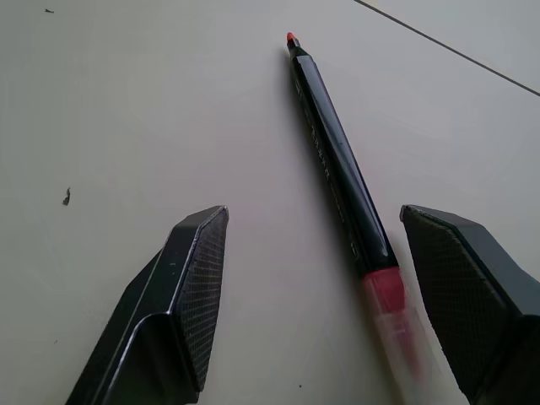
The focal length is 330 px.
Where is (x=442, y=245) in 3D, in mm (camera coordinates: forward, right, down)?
(76, 41, 10)

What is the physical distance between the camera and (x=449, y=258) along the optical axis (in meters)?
0.073

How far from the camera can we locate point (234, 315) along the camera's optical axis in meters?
0.093

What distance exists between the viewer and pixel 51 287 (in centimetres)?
8.9

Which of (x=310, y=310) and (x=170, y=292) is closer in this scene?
(x=170, y=292)

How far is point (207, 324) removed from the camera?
7.4 cm

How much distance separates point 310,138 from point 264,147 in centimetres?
1.9

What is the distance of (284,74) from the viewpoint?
0.453 feet

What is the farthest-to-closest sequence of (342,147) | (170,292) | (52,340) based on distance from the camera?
(342,147) → (52,340) → (170,292)

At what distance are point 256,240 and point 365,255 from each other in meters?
0.033

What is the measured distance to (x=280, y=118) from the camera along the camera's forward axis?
12.9 centimetres

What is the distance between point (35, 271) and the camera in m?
0.090

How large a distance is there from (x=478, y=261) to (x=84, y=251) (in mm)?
98

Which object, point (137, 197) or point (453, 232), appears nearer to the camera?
point (453, 232)

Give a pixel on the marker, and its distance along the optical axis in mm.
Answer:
(337, 160), 110 mm

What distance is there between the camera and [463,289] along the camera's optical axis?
68 mm

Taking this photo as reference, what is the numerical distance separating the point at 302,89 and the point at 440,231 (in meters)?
0.074

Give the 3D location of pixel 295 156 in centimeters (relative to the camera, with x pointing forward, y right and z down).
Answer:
(12.3, 1.1, -1.7)
